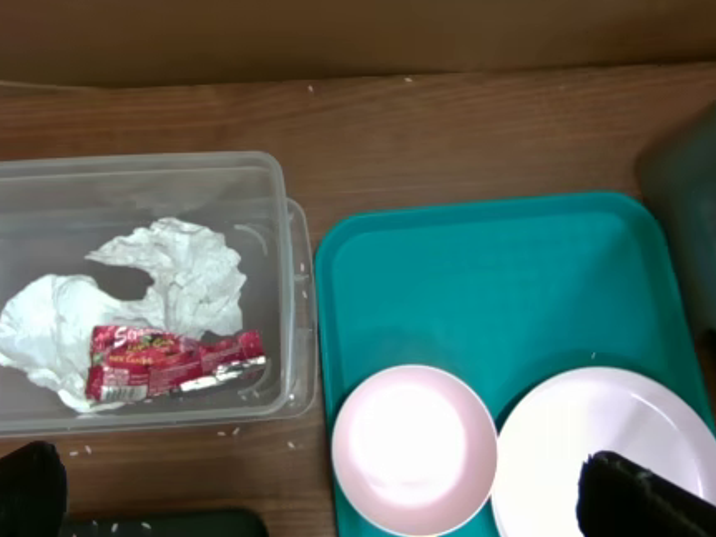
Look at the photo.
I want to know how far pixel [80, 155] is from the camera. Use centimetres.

48.9

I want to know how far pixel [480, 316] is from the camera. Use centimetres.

46.7

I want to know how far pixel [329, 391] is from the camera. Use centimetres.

43.2

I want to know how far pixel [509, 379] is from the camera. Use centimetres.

45.3

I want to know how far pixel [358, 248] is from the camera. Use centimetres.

47.6

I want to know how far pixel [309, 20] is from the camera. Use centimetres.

45.3

